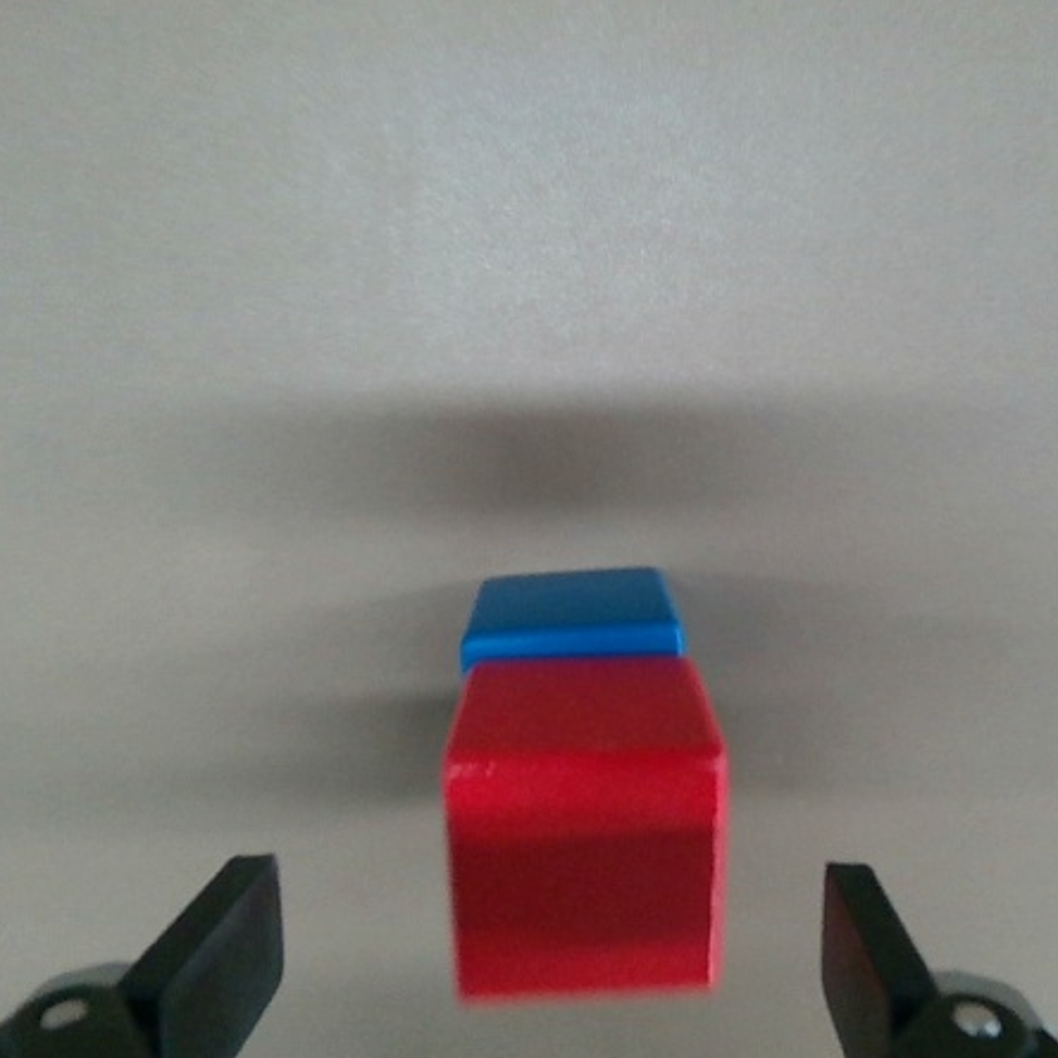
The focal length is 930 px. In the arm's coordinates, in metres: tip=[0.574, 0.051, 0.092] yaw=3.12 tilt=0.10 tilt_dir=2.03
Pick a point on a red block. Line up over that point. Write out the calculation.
Red block: pixel (584, 854)
Going straight down, the gripper lands at: (560, 881)
Gap right in the picture ≈ 0.005 m
Gap up in the picture ≈ 0.005 m
Picture right, in the arm's axes = (cos(yaw), sin(yaw)) = (cos(3.12), sin(3.12)) = (-1.000, 0.022)
Picture up, in the arm's axes = (-sin(yaw), cos(yaw)) = (-0.022, -1.000)
Move = gap right × picture right + gap up × picture up = 0.005 × (-1.000, 0.022) + 0.005 × (-0.022, -1.000) = (-0.005, -0.005) m
Goal = tip + move = (0.574, 0.051) + (-0.005, -0.005) = (0.569, 0.046) m
Distance to move = √((-0.005)² + (-0.005)²) = 0.007 m
Already lined up (within 0.02 m)? 0.007 < 0.02, so yes
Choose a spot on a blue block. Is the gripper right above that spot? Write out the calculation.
Blue block: pixel (573, 615)
Going straight down, the gripper lands at: (560, 881)
Gap right in the picture ≈ 0.003 m
Gap up in the picture ≈ 0.032 m
Picture right, in the arm's axes = (cos(yaw), sin(yaw)) = (cos(3.12), sin(3.12)) = (-1.000, 0.022)
Picture up, in the arm's axes = (-sin(yaw), cos(yaw)) = (-0.022, -1.000)
Move = gap right × picture right + gap up × picture up = 0.003 × (-1.000, 0.022) + 0.032 × (-0.022, -1.000) = (-0.004, -0.032) m
Goal = tip + move = (0.574, 0.051) + (-0.004, -0.032) = (0.570, 0.019) m
Distance to move = √((-0.004)² + (-0.032)²) = 0.032 m
Lined up (within 0.02 m)? 0.032 ≥ 0.02, so no
